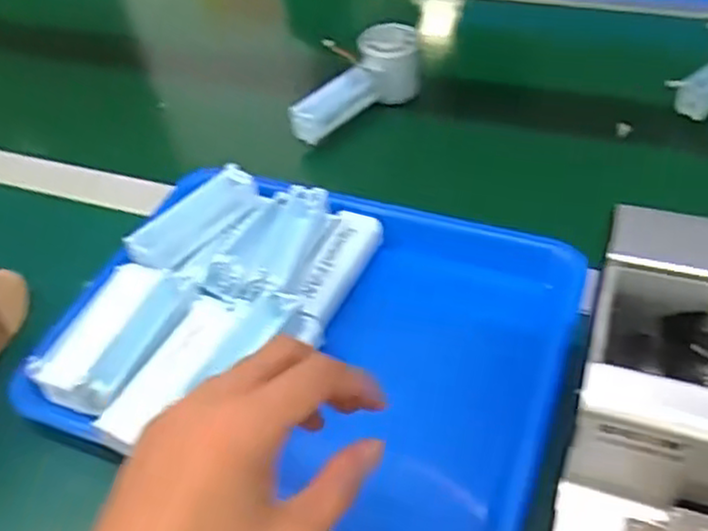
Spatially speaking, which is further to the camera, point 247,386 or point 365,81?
point 365,81

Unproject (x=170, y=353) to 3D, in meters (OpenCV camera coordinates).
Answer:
(-0.114, 0.054, 0.443)

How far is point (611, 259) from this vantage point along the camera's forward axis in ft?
1.113

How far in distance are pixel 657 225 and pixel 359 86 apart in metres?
0.380

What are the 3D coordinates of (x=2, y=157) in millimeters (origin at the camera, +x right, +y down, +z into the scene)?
(-804, -246, 1634)

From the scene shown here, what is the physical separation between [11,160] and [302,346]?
156.3 cm

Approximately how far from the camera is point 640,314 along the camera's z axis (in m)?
0.359

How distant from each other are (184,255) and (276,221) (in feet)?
0.235

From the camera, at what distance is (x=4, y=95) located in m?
2.135

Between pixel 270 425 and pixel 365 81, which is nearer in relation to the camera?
pixel 270 425

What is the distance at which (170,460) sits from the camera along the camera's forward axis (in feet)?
0.898

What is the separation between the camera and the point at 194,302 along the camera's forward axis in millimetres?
470

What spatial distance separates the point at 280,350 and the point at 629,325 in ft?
0.610

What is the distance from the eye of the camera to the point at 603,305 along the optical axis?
0.325 m

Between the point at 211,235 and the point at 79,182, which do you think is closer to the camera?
the point at 211,235

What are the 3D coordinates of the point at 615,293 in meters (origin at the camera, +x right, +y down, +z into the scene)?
(0.125, 0.013, 0.341)

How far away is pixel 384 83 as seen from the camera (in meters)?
0.678

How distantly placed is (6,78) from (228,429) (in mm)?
2166

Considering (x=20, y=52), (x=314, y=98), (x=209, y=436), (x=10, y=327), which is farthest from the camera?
(x=20, y=52)

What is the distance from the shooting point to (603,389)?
29.0cm

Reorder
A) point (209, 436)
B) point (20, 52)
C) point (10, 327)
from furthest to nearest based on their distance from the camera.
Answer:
point (20, 52)
point (10, 327)
point (209, 436)

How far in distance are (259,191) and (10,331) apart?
20.9 cm

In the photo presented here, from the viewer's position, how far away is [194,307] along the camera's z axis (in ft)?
1.530
